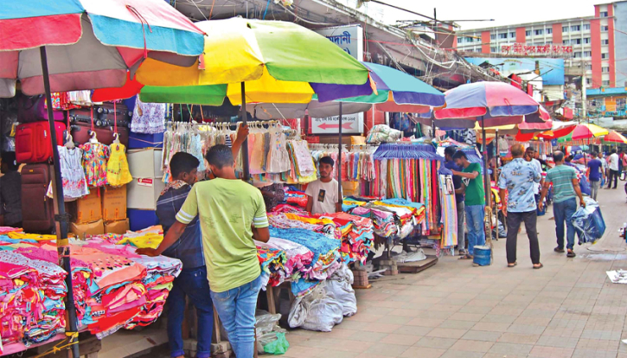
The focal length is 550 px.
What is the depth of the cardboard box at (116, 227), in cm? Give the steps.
Edge pixels: (104, 229), (129, 225)
Real size ≈ 40.0 cm
Size in pixels = √((129 - 104)² + (229 - 225)²) = 25 px
Distance = focal length · real size / size in pixels = 550 · 40.0 / 25 = 880.0 cm
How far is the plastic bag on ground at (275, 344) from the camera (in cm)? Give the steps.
Edge pixels: (263, 345), (289, 345)
Real size ≈ 24.9 cm
Size in pixels = 289 - 263 = 26 px
Distance = focal length · real size / size in pixels = 550 · 24.9 / 26 = 526.7 cm
